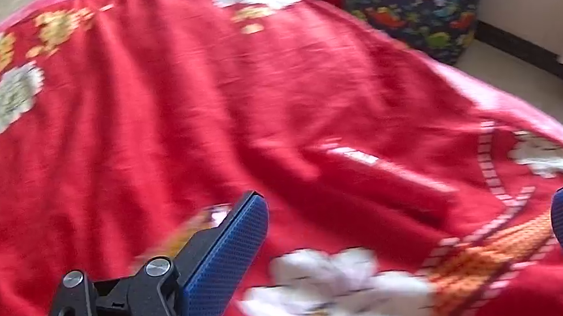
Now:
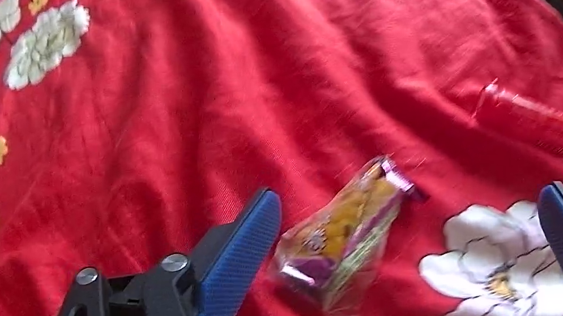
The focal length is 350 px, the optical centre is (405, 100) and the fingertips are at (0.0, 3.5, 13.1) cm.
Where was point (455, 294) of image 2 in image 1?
out of view
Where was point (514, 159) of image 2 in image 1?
[348, 209]
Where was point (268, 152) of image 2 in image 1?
[139, 199]
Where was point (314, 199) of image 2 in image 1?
[170, 236]
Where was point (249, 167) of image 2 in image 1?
[126, 208]
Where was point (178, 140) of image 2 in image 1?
[91, 186]
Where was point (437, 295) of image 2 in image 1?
out of view
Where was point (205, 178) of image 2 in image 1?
[98, 215]
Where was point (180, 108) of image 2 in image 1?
[95, 162]
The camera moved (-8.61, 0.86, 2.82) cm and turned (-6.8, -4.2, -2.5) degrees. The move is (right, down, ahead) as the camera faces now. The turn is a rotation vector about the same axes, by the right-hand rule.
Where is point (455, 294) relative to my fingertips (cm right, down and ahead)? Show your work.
Match in image 1: out of view, so can't triangulate
Depth by eye ≈ 12.8 cm
Right of the camera ≈ 2.1 cm
Down from the camera ≈ 8.1 cm
From the fingertips = (right, down, depth) - fingertips = (2.1, 8.1, 12.8) - (0.0, 3.5, 13.1) = (2.1, 4.6, -0.3) cm
If I closed now, would that point be between the fingertips? no
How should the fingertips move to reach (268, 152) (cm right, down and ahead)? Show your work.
Match in image 1: (139, 199)
Lens distortion: too large to triangulate
Depth by eye ≈ 14.3 cm
Right of the camera ≈ -6.0 cm
Down from the camera ≈ 2.3 cm
From the fingertips = (right, down, depth) - fingertips = (-6.0, 2.3, 14.3) - (0.0, 3.5, 13.1) = (-6.0, -1.2, 1.2) cm
If I closed now, would that point be between the fingertips? no
